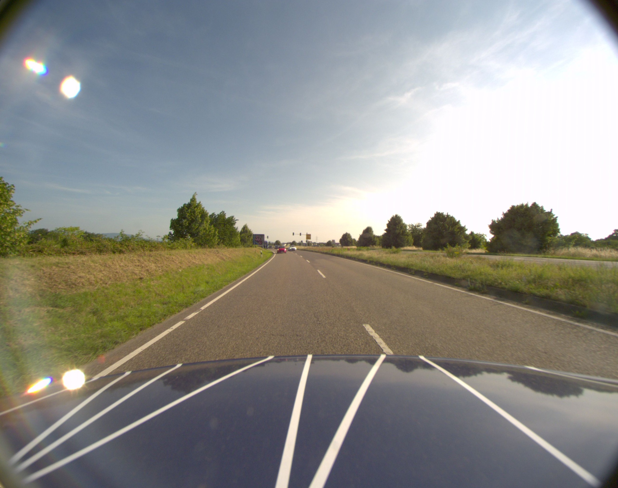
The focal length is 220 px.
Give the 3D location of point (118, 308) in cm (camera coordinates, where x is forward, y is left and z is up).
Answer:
(498, 441, -143)

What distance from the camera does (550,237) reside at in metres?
24.1

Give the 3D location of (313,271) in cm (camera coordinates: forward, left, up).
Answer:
(1303, -22, -151)

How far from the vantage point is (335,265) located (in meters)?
16.1

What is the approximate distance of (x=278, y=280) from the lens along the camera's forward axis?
1029cm

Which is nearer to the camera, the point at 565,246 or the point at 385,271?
the point at 385,271

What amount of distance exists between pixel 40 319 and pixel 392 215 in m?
62.6

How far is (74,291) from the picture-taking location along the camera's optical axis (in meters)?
4.70

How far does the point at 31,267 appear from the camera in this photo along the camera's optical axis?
5076mm

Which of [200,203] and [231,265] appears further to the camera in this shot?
[200,203]

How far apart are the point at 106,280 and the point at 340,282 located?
751 centimetres

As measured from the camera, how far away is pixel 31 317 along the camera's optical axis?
12.3 feet

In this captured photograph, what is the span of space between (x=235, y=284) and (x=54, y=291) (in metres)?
5.56

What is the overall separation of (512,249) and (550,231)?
17.1ft

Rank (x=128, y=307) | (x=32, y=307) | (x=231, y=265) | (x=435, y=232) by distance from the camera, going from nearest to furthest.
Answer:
(x=32, y=307) → (x=128, y=307) → (x=231, y=265) → (x=435, y=232)

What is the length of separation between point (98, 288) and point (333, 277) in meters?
8.23

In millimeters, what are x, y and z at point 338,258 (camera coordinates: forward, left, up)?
(23140, -3064, -1295)

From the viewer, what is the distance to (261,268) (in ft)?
51.6

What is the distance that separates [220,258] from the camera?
14530 mm

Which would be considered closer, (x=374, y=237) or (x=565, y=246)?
(x=565, y=246)

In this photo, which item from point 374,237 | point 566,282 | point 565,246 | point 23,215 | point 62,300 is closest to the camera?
point 62,300

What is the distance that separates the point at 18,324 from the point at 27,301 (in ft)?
1.93

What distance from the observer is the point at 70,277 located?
16.3ft
